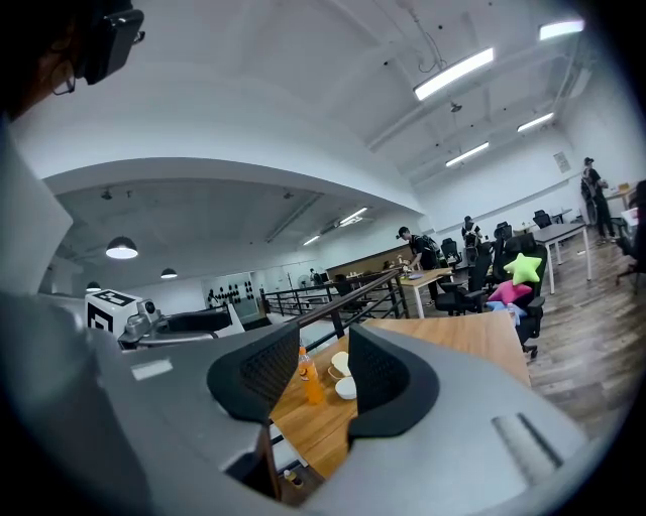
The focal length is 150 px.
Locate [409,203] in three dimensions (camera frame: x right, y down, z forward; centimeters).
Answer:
(227.7, -130.8, 361.7)

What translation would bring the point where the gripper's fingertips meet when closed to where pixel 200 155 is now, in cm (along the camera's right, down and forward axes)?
(-84.5, -72.8, 67.7)

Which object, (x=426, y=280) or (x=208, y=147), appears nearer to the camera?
(x=208, y=147)

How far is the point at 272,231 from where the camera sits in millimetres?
6423

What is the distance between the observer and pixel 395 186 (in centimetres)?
324.3

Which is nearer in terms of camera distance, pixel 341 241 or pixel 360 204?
pixel 360 204

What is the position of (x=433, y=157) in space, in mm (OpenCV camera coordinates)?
(3103, -2668, 3322)

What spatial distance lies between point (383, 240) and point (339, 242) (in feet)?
7.231

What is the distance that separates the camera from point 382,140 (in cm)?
274.3

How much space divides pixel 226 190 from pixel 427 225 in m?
6.284

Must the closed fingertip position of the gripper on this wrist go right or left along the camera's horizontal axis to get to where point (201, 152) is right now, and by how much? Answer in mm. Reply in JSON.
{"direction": "left", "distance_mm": 851}

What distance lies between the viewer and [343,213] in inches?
250.22

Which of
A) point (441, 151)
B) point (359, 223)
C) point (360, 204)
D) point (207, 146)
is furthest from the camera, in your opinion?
point (359, 223)

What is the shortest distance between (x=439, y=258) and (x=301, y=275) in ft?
17.662

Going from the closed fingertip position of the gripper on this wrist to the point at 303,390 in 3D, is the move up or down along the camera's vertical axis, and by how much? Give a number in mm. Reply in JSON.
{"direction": "down", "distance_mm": 585}

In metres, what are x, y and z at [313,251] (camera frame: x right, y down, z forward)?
(-0.455, -0.053, 7.240)

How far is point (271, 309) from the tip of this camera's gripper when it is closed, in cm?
714.6

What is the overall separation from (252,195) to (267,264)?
383.1cm

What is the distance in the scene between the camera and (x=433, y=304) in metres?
2.836

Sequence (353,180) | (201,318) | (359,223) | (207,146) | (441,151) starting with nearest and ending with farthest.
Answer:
(201,318) < (207,146) < (353,180) < (441,151) < (359,223)

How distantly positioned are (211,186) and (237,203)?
3.176ft

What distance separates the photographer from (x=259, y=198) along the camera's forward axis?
374.7 centimetres

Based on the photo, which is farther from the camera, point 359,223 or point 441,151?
point 359,223

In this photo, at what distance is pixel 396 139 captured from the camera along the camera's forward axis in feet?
9.375

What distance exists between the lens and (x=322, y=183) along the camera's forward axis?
1.611 m

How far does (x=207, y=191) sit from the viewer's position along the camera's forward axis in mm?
2769

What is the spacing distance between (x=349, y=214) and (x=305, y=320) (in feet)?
19.259
